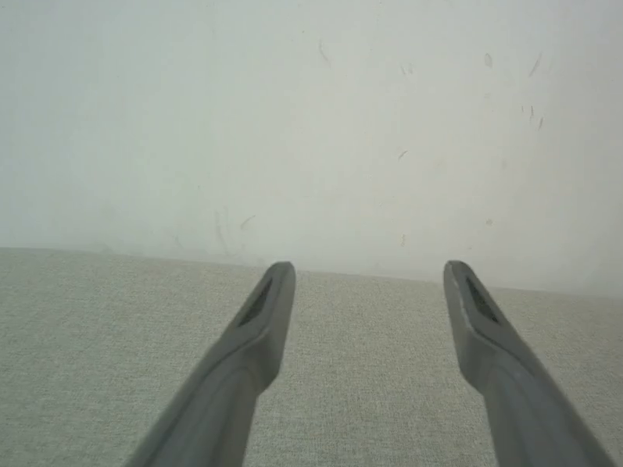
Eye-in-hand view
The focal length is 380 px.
Please report the distance between the lens and pixel [60, 271].
About 16.3 inches.

Is pixel [578, 133] out past 10 inches from the camera? Answer yes or no.
Yes.

Along the optical axis, what's the offset from pixel [321, 286] to pixel [285, 151]?
About 4.5 inches.

Where along the depth axis is pixel [150, 336], counting from the camera?
About 12.8 inches.

Need depth of pixel [61, 322] from the camera.
About 13.3 inches.

In three-dimensional space, how far apart are pixel [275, 163] and pixel [321, 286]?
About 7.9 inches.

Kindly provide the distance between pixel [150, 336] and pixel [61, 322].
About 2.8 inches.

